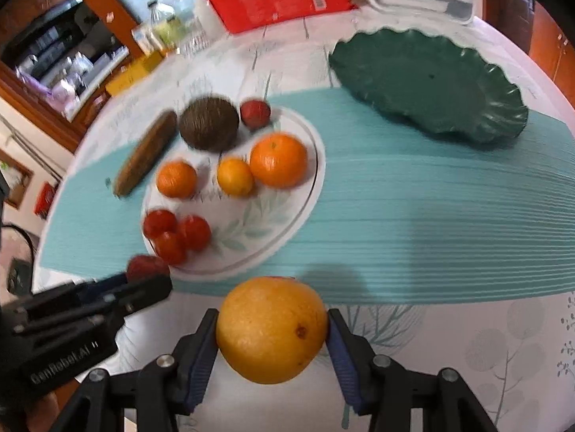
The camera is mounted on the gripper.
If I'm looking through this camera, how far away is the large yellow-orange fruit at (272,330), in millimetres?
approx. 91 mm
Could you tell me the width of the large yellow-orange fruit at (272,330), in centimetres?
approx. 4.8 cm
